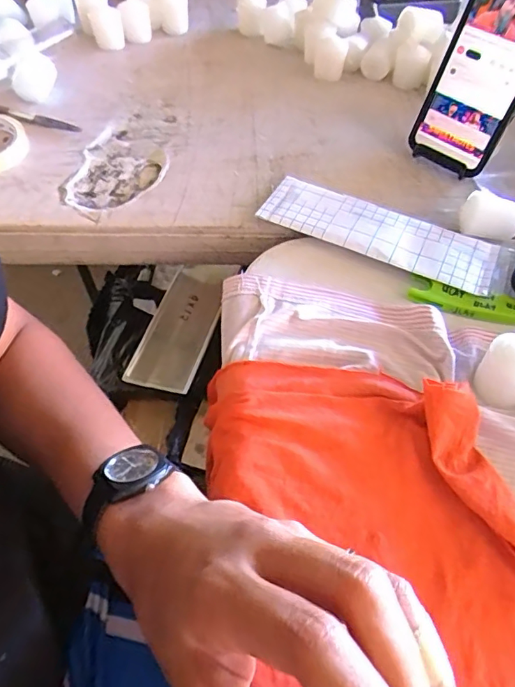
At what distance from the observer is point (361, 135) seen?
0.496m

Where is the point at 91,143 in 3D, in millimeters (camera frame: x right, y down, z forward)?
(-167, -202, 488)

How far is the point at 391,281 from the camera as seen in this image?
38.8 cm

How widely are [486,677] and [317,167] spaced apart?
1.319 ft

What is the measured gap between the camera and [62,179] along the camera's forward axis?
45.4 cm

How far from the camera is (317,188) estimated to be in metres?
0.440

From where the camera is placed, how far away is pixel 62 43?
1.959 feet

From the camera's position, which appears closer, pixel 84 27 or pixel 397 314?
pixel 397 314

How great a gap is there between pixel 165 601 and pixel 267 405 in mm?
152

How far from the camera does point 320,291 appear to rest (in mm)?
384

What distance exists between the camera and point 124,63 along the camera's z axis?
0.594 m

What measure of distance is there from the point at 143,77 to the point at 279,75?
0.165 metres

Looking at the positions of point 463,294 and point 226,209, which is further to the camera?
point 226,209

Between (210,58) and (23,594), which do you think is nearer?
(23,594)

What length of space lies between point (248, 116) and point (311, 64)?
0.153 metres

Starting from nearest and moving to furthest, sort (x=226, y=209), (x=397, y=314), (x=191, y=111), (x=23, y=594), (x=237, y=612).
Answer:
(x=237, y=612), (x=23, y=594), (x=397, y=314), (x=226, y=209), (x=191, y=111)

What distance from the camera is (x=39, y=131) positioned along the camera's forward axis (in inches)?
19.40

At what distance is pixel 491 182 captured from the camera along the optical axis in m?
0.473

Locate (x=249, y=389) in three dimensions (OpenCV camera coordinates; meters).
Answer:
(-0.005, 0.030, 0.335)

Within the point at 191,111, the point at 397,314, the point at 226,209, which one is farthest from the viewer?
the point at 191,111

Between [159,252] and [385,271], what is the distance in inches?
7.96

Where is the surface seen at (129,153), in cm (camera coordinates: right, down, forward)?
(-12.8, -19.1, 48.5)

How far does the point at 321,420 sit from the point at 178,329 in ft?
2.322
